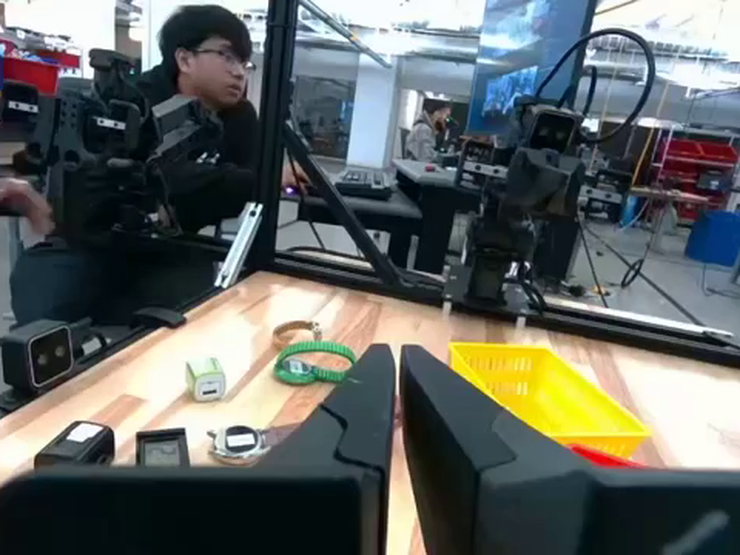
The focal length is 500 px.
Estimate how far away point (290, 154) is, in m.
0.78
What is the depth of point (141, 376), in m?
0.46
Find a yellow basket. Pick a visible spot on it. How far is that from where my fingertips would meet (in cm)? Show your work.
Where the fingertips would meet: pixel (398, 364), depth ≈ 10.9 cm
Yellow basket: pixel (521, 375), depth ≈ 49.4 cm
Ahead = object depth - fingertip depth = 49.4 - 10.9 = 38.5 cm
Right of the fingertips ≈ 16.0 cm
Down from the fingertips ≈ 7.6 cm
Total distance = √(ahead² + right² + down²) = √(38.5² + 16.0² + 7.6²) = 42.4 cm
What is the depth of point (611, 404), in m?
0.41
